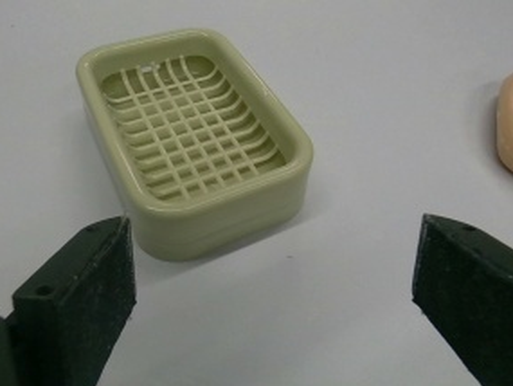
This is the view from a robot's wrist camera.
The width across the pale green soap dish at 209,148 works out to 8.7 cm.
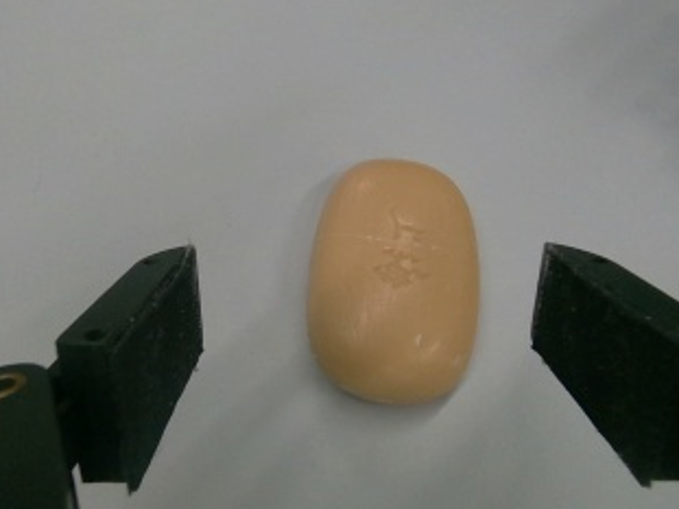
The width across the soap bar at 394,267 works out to 5.4 cm.
